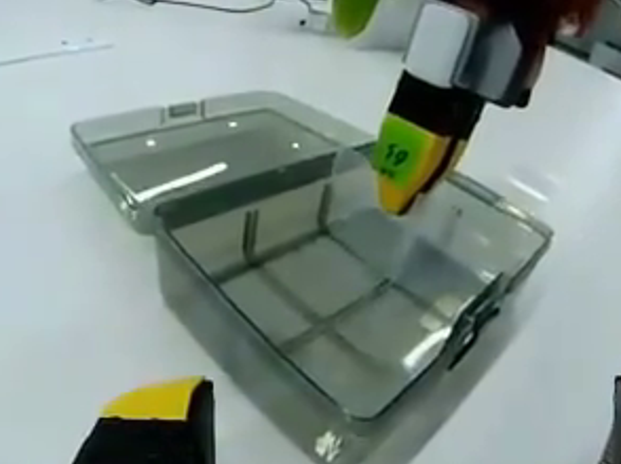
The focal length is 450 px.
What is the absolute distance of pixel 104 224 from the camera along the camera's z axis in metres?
0.225

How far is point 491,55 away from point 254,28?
0.551 metres

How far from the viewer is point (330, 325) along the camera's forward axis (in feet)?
0.650

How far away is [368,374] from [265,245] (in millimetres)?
84

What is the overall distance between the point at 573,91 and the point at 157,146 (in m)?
0.900

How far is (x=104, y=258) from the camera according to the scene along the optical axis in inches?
8.10

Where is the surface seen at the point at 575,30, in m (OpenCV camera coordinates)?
(0.125, -0.097, 0.171)

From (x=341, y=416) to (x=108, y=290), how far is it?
12.9 cm

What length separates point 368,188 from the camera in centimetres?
26.7

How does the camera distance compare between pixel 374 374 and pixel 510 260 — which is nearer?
pixel 374 374

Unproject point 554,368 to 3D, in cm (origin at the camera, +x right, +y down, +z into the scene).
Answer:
(11.8, 7.2, 19.2)

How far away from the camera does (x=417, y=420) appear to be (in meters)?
0.164

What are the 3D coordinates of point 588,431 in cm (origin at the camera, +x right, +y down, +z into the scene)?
(12.0, 9.7, 16.1)

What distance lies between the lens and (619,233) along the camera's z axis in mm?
322

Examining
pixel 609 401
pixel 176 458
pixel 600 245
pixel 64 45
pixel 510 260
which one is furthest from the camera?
pixel 64 45

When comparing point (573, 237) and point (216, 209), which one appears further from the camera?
point (573, 237)

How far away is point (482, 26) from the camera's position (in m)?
0.148

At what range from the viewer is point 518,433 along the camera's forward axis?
161mm

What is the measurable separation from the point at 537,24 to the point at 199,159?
7.42 inches

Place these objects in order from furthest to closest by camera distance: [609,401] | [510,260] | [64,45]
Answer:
[64,45] > [510,260] > [609,401]

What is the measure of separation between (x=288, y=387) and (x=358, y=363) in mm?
60

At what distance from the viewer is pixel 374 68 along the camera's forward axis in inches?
22.16

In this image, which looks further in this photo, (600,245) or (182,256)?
(600,245)
